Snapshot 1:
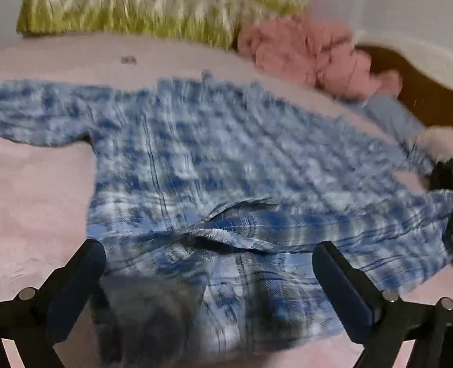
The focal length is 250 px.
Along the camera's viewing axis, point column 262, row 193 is 28.4 centimeters out.
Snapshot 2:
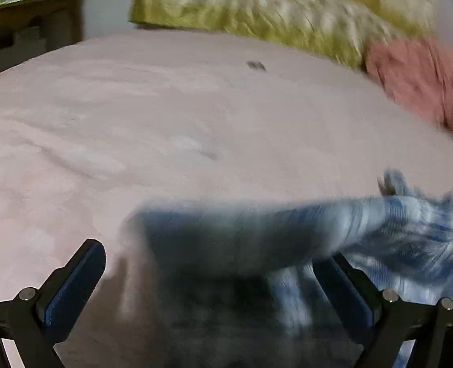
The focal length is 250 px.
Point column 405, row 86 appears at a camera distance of 77.3 centimeters.
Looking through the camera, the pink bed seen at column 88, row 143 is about 22.9 centimeters away.
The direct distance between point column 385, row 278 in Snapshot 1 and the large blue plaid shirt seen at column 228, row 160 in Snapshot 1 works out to 23.9 centimeters.
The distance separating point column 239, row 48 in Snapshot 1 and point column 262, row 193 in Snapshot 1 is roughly 110.5 centimeters.
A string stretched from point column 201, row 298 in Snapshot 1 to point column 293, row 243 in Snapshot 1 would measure 10.1 centimeters.
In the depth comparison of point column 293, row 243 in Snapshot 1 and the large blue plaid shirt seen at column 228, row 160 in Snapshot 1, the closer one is point column 293, row 243 in Snapshot 1.
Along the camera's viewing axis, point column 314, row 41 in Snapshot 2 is 98.9 centimeters out.
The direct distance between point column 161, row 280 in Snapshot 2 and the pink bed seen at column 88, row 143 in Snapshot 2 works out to 17.3 centimeters.
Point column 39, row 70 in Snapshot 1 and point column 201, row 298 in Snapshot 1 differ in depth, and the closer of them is point column 201, row 298 in Snapshot 1.
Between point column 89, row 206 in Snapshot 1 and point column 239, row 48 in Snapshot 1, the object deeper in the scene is point column 239, row 48 in Snapshot 1.
